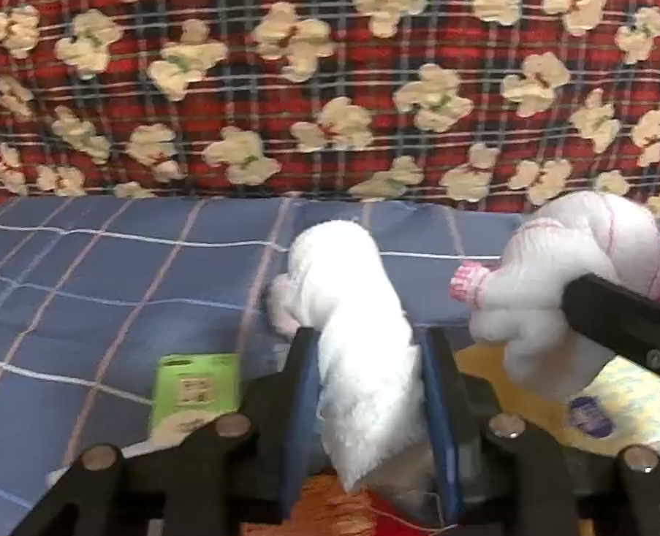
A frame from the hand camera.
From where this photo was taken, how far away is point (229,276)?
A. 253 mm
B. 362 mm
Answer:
B
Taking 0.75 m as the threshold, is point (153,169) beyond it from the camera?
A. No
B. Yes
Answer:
A
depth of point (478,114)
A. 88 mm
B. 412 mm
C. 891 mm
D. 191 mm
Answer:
B
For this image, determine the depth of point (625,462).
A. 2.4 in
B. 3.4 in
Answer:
A
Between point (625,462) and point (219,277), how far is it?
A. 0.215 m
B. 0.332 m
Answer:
B
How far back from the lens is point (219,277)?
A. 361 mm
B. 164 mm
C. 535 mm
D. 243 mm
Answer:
A
